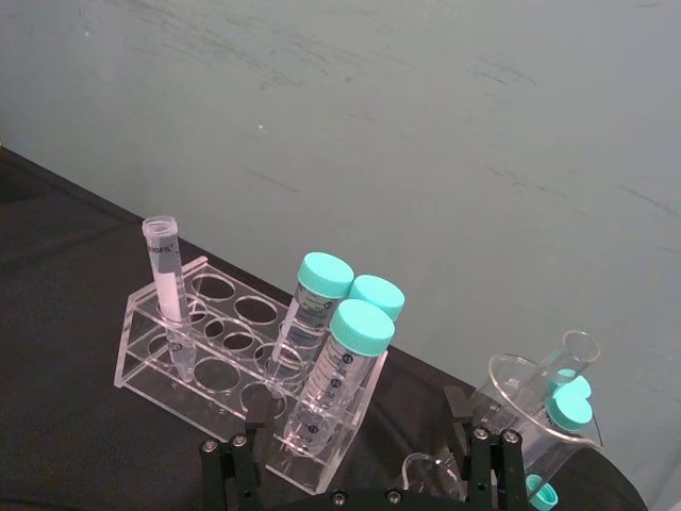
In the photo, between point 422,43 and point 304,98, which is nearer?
point 422,43

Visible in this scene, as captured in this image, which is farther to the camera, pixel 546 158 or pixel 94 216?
pixel 546 158

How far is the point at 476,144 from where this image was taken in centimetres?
67.5

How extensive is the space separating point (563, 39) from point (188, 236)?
764mm

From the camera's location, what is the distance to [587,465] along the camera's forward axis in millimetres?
391

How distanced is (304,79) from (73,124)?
526 mm

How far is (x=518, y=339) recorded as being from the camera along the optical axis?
77.1 centimetres

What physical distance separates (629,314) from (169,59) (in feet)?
3.043

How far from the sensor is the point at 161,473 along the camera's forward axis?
0.817ft

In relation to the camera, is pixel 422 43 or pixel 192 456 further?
pixel 422 43

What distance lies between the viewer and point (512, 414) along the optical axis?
24.7 centimetres

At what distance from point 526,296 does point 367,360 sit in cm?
60.1

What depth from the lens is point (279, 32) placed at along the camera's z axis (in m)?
0.703

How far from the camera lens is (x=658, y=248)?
2.125 feet

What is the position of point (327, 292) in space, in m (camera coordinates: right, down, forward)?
(-0.007, 0.022, 0.253)

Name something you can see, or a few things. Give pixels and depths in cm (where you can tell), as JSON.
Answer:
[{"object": "test tube", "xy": [167, 294], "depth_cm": 25.0}, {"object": "glass cup", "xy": [532, 402]}]

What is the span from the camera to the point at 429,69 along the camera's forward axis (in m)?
0.657

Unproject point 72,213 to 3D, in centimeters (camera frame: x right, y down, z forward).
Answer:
(-27.5, -4.4, 43.0)
